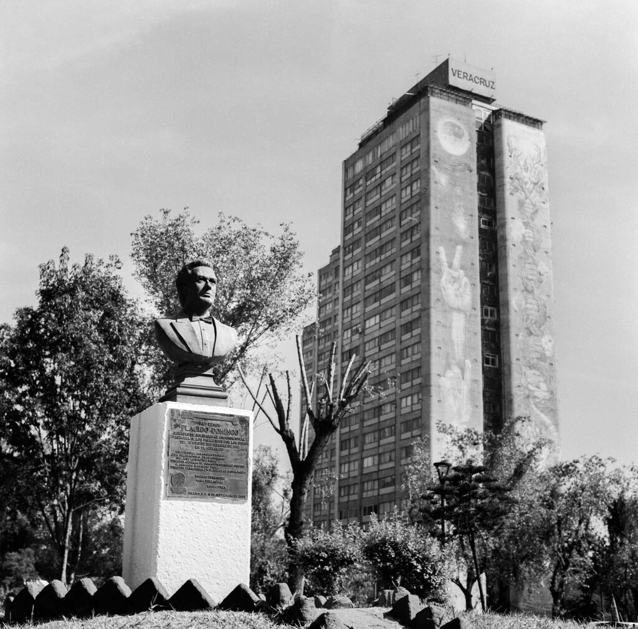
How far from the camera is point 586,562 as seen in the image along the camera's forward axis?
40.0m

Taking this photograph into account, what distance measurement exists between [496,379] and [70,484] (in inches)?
2303

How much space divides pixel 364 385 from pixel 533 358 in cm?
5649

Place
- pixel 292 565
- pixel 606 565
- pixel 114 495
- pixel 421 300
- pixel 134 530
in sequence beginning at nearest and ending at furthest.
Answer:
pixel 134 530 → pixel 292 565 → pixel 114 495 → pixel 606 565 → pixel 421 300

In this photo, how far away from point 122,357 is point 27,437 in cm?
357

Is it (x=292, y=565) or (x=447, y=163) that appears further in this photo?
(x=447, y=163)

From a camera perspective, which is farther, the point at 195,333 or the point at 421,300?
the point at 421,300

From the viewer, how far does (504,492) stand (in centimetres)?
3250

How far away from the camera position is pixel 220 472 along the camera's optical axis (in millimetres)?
11188

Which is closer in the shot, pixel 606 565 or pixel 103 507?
pixel 103 507

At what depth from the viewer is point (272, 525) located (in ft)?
126

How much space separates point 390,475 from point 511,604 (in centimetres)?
1593

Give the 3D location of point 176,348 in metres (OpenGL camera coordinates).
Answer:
(-1.95, -0.46, -11.72)

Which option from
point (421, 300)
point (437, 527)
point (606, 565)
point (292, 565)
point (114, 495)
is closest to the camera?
point (292, 565)

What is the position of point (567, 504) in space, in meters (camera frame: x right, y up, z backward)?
(11.25, -8.56, -38.81)

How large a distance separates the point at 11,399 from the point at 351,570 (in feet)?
37.6

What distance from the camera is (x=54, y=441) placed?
25.6m

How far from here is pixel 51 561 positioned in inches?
1834

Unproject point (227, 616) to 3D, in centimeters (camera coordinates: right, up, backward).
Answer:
(-93, -306, -872)

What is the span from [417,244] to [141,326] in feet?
178

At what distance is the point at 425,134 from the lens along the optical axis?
79.7 meters

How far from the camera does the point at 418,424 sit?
74062 mm

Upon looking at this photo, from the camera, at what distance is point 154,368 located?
26.9 metres
